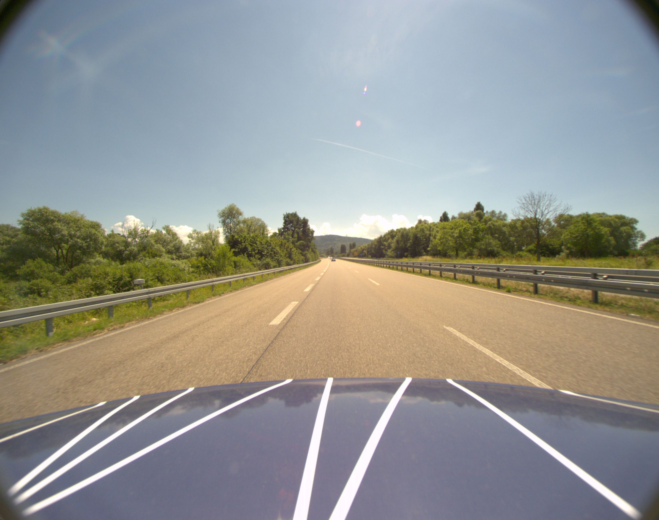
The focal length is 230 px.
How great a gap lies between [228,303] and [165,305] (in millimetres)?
2753

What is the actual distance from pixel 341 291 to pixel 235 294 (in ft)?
18.1

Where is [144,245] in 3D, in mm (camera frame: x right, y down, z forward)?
(-37202, -3360, 46280)

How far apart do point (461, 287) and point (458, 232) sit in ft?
160

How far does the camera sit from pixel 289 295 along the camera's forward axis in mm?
11067

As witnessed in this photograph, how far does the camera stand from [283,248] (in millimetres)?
39426

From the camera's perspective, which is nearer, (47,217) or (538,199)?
(538,199)

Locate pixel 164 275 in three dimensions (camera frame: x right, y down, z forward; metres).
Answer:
(-8.84, 0.70, 12.30)

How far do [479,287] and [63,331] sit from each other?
15.1m

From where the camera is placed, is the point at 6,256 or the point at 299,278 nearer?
the point at 299,278

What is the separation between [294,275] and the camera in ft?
82.2

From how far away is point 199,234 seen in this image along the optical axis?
5860 cm

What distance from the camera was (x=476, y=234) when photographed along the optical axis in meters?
47.1

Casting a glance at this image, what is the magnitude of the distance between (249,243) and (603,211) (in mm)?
107536

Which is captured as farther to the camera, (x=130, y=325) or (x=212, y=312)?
(x=212, y=312)

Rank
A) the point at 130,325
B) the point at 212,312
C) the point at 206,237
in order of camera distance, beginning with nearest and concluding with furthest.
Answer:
1. the point at 130,325
2. the point at 212,312
3. the point at 206,237

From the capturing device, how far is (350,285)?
524 inches

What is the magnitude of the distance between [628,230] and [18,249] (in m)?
138

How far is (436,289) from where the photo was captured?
10.4 meters

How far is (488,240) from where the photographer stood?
219ft

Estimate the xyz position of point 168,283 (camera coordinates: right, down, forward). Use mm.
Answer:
(-8746, 1129, 12494)

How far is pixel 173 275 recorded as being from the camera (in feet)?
43.6

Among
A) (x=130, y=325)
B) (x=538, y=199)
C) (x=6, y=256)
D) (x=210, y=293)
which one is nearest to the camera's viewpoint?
(x=130, y=325)
